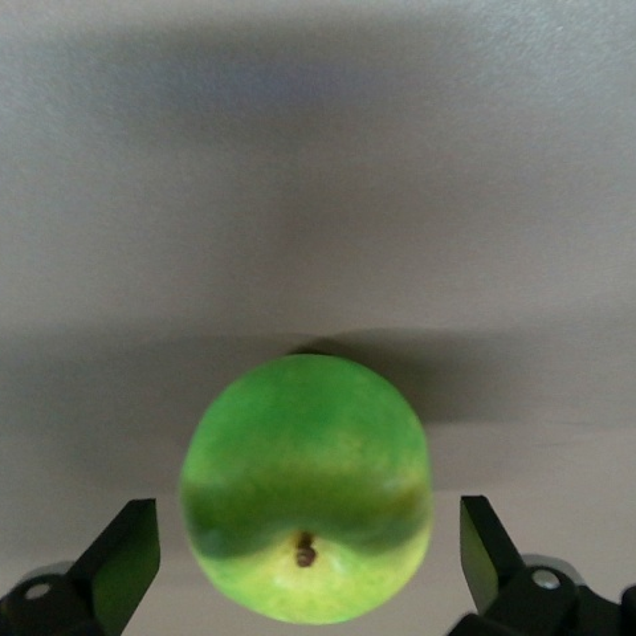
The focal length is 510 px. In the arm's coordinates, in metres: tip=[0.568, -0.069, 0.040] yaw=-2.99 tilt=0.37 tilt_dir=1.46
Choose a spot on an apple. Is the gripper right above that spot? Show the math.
Apple: pixel (306, 490)
Where the gripper would land: (310, 506)
Offset right in the picture ≈ 0.001 m
Offset up in the picture ≈ 0.019 m
Picture right, in the arm's axes = (cos(yaw), sin(yaw)) = (cos(-2.99), sin(-2.99)) = (-0.989, -0.151)
Picture up, in the arm's axes = (-sin(yaw), cos(yaw)) = (0.151, -0.989)
Move = offset right × picture right + offset up × picture up = 0.001 × (-0.989, -0.151) + 0.019 × (0.151, -0.989) = (0.002, -0.019) m
Target = tip + move = (0.568, -0.069) + (0.002, -0.019) = (0.570, -0.088) m
Distance to move = √(0.002² + (-0.019)²) = 0.019 m
Lined up (within 0.02 m)? 0.019 < 0.02, so yes
